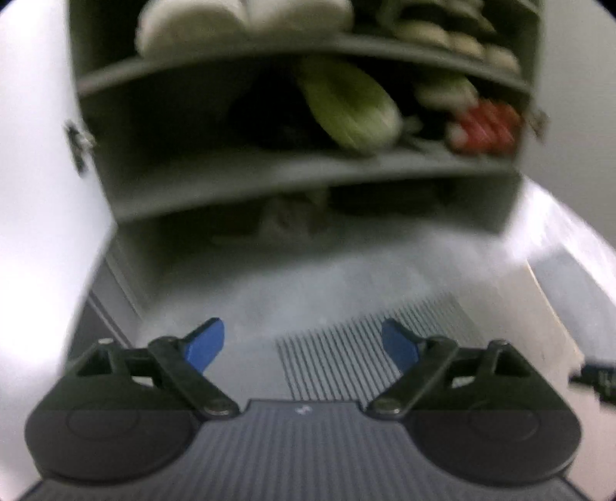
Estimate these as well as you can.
**Question:** Find the depth of the grey shoe cabinet at (308,165). [centimeters]
**Answer:** roughly 37.6 centimetres

**Question:** Camera distance of the green slipper at (348,112) (centimeters)?
**Answer:** roughly 34.7 centimetres

**Question:** How far does the camera sit from the spot at pixel (279,342) (centimeters)?
**Answer:** roughly 38.3 centimetres

**Question:** Depth of the spot at pixel (184,108) minus depth of the spot at pixel (313,177) (centimeters)?
**Answer:** roughly 12.5 centimetres

